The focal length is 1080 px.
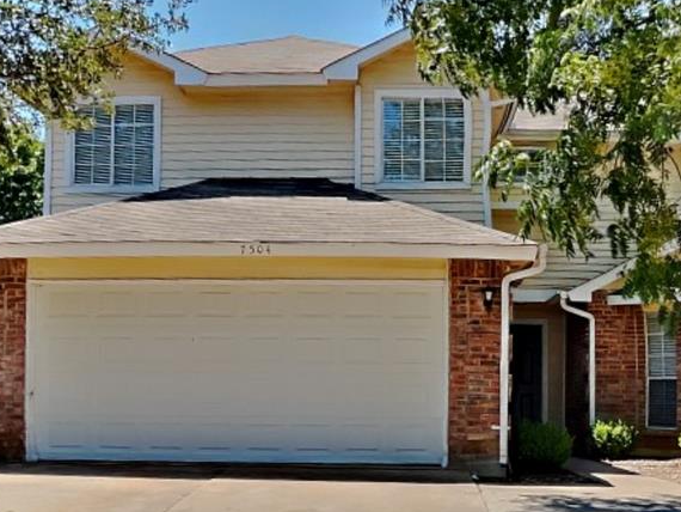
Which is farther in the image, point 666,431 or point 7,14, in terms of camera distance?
point 666,431

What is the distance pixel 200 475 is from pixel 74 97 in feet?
14.2

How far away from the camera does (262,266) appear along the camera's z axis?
1309 cm

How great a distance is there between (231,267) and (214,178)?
3.26 m

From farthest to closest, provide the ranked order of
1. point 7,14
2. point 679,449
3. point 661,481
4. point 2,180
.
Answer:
point 2,180
point 679,449
point 661,481
point 7,14

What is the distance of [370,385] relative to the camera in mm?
12934

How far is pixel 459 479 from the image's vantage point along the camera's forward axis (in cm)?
1191

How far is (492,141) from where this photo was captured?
1603cm

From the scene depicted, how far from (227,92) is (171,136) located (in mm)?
1066

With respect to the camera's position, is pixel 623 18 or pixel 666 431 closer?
pixel 623 18

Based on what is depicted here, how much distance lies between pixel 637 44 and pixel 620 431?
29.7 ft

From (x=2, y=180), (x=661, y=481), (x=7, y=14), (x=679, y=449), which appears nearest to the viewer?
(x=7, y=14)

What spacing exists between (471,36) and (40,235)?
19.6 feet

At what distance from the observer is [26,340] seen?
13220mm

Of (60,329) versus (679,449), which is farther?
(679,449)

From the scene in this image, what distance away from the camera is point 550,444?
13.4 m

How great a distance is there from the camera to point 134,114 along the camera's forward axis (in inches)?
642

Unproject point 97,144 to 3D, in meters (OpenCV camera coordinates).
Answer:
(-3.63, -1.68, 16.31)

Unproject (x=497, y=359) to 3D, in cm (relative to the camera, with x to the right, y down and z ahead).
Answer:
(183, 120, 1266)

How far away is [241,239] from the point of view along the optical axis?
12.3 m

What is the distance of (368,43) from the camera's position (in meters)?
15.6

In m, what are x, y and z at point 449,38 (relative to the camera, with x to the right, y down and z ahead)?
(0.97, -1.92, 9.49)

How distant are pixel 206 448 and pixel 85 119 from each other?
4317 millimetres
